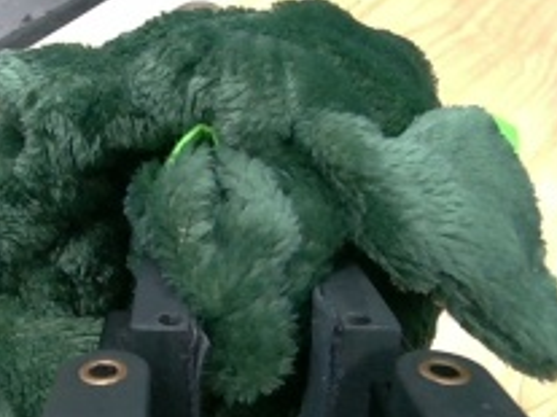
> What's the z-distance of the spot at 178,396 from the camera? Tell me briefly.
0.075 m or so.
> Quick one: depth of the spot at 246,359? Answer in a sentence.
I'd estimate 0.081 m.
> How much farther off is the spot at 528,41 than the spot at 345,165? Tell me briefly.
Just about 0.446 m.
